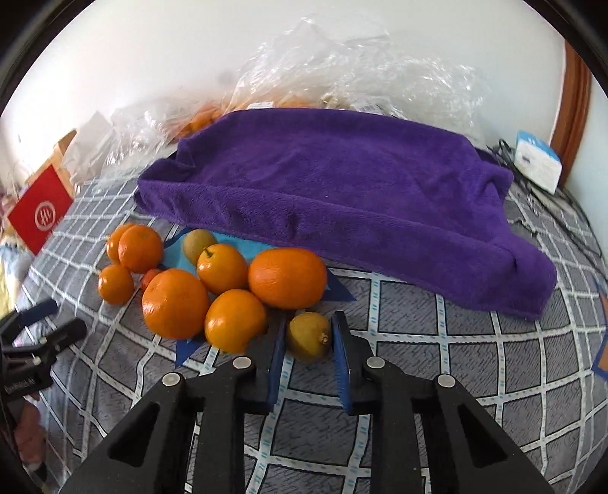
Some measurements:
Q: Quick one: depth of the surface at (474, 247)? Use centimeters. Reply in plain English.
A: From where the picture was taken, the surface at (474, 247) is about 10.7cm away.
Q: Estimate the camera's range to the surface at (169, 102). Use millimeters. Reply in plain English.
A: From where the picture was taken, the surface at (169, 102) is about 311mm away.
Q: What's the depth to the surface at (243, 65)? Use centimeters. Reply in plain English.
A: From the viewpoint of this photo, the surface at (243, 65) is 30.0cm away.
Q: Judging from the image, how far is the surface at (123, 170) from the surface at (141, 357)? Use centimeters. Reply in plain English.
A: The real-world distance between the surface at (123, 170) and the surface at (141, 357) is approximately 32.5cm.
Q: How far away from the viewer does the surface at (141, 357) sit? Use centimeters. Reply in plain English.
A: In this image, the depth of the surface at (141, 357) is roughly 11.1cm.
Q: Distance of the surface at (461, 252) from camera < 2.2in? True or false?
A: false
